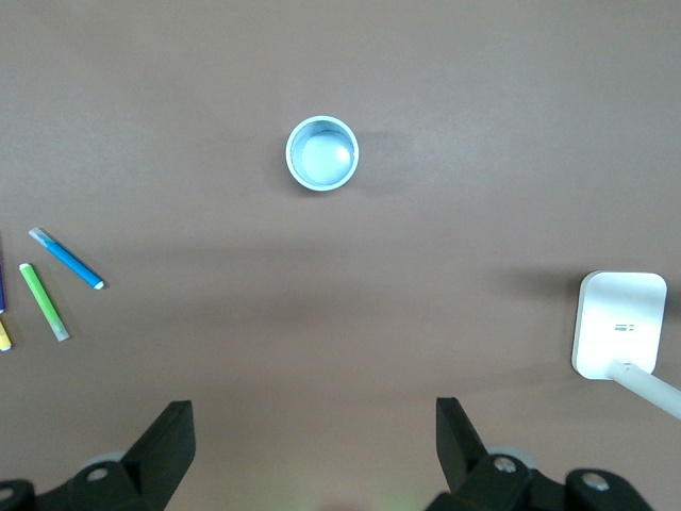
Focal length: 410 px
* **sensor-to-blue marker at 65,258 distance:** 24.5 in.
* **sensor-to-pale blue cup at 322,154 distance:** 23.3 in.
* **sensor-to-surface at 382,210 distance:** 24.0 in.
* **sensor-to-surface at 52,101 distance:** 23.6 in.
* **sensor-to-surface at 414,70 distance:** 22.8 in.
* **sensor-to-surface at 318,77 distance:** 23.0 in.
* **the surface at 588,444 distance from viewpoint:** 26.0 in.
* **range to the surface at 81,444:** 27.0 in.
